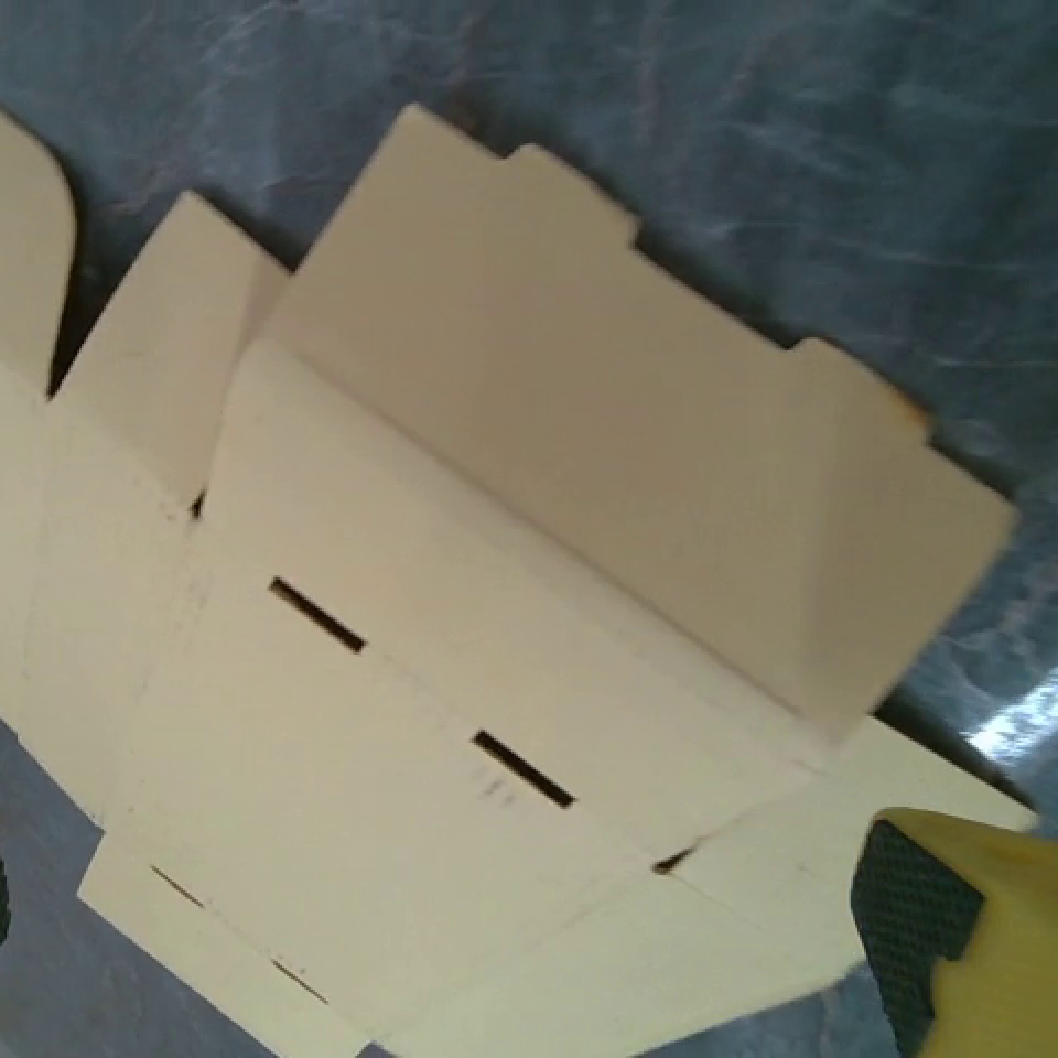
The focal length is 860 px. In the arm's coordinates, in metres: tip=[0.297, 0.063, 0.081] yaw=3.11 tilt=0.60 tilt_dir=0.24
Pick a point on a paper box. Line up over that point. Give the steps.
Paper box: pixel (437, 664)
Spot straight below the gripper: (586, 633)
Gap right in the picture ≈ -0.024 m
Gap up in the picture ≈ -0.020 m
Picture right, in the arm's axes = (cos(yaw), sin(yaw)) = (cos(3.11), sin(3.11)) = (-1.000, 0.032)
Picture up, in the arm's axes = (-sin(yaw), cos(yaw)) = (-0.032, -1.000)
Move = gap right · picture right + gap up · picture up = -0.024 · (-1.000, 0.032) + (-0.020) · (-0.032, -1.000) = (0.025, 0.019) m
Target = tip + move = (0.297, 0.063) + (0.025, 0.019) = (0.322, 0.082) m
Length of the move = √(0.025² + 0.019²) = 0.031 m
Lined up before the move (within 0.02 m)? 0.031 ≥ 0.02, so no
